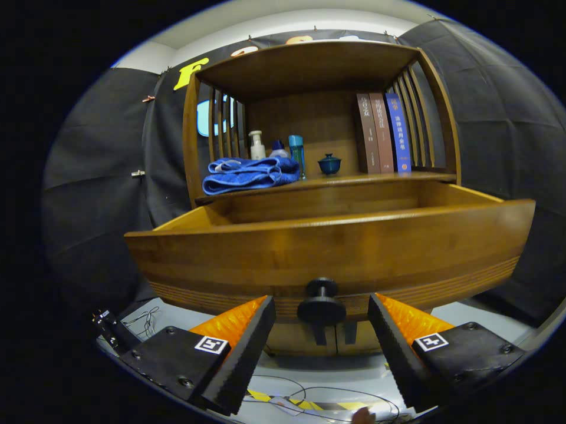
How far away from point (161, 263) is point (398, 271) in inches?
10.26

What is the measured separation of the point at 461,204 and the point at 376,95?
395 millimetres

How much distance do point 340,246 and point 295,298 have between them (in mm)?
75

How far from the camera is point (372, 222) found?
13.3 cm

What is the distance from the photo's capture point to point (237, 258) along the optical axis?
0.166 m

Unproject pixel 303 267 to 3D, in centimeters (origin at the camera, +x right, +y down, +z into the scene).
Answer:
(1.6, 5.2, 15.4)

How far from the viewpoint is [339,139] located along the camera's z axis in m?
0.584

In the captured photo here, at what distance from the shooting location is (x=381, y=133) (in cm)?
41.1

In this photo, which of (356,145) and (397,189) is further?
(356,145)

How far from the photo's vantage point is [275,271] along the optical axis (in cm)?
16.1

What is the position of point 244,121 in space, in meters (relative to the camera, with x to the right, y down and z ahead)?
(-0.153, -0.374, 0.621)

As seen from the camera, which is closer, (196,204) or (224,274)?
(224,274)

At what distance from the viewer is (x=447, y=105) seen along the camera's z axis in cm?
20.2

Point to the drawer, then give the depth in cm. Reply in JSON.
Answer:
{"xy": [329, 253], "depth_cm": 14.6}

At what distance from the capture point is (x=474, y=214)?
108 mm

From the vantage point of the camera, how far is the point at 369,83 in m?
0.453

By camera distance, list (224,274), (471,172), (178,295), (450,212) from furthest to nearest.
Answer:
(471,172) > (178,295) > (224,274) > (450,212)

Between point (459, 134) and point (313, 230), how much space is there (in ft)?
3.179
